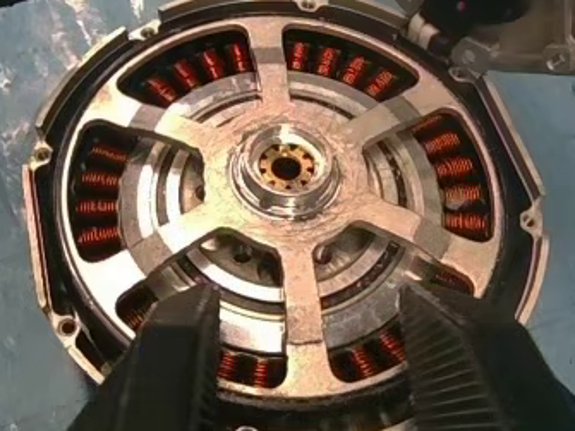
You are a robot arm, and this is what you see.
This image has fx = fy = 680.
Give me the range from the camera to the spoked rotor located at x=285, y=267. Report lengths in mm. ~118 millimeters
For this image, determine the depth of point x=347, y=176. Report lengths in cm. ~12.7 centimeters
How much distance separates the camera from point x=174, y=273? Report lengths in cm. ~12.0 centimeters
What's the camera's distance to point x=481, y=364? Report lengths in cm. ~7.5 centimeters
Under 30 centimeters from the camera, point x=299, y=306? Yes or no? Yes
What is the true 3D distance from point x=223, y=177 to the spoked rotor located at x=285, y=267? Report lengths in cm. ~2.0 centimeters
